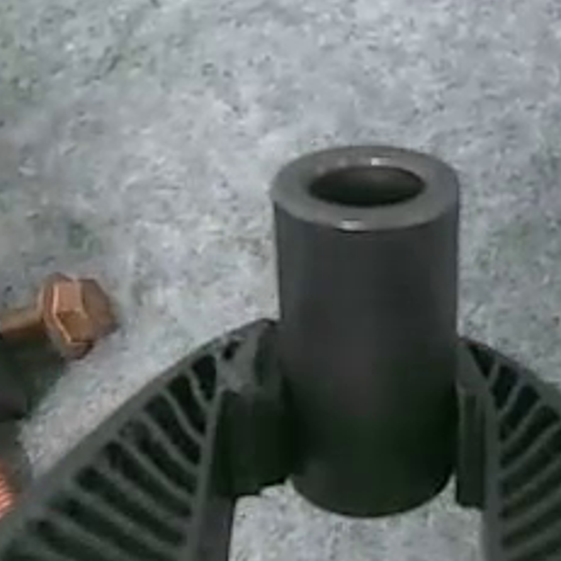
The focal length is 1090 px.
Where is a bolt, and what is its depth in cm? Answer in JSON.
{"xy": [74, 314], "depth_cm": 25.1}
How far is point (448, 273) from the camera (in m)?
0.117
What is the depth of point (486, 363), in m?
0.128
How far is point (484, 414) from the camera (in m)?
0.117
